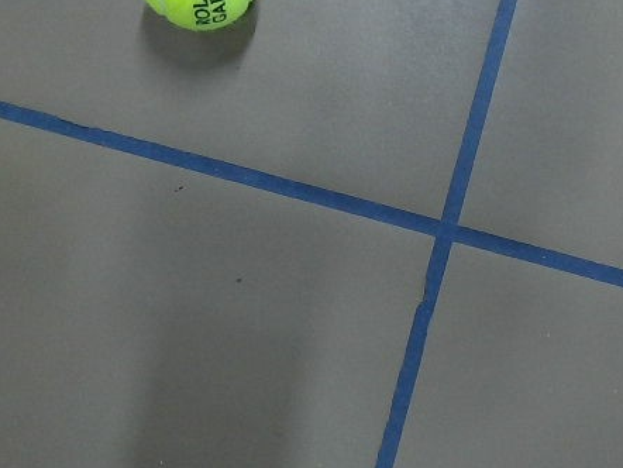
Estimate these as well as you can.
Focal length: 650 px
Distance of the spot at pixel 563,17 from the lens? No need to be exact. 379 mm
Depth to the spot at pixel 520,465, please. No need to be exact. 367 mm
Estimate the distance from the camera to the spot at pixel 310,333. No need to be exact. 381 mm
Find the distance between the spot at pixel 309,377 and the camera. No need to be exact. 380 mm
